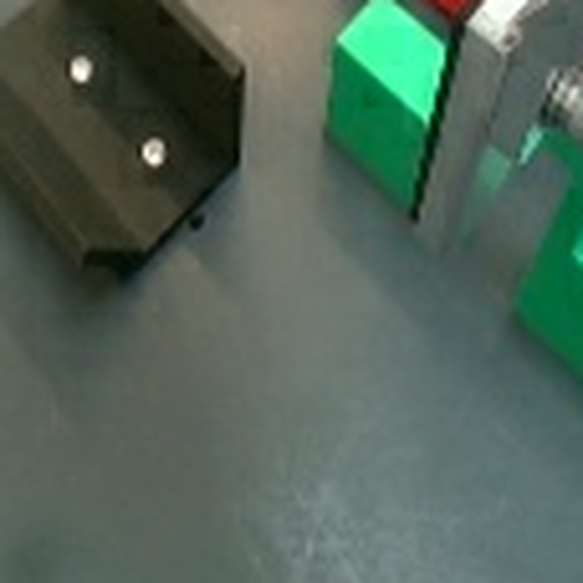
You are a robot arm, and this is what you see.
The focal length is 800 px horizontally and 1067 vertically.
Along the viewing direction, how far away is the spot at (7,155)?

roughly 303 millimetres

What is the depth value of the spot at (452,263)?

roughly 343 millimetres

From the camera, how far is the spot at (212,268)?

roughly 334 millimetres

Tell me the distance from the viewpoint to the spot at (432,288).

roughly 338 millimetres

Compute the depth of the spot at (334,273) in camera coordinates.

roughly 337 millimetres

Estimate how far from the lens the spot at (513,467) is.

roughly 312 millimetres

What's the range from the camera to the spot at (232,386)?

roughly 315 millimetres

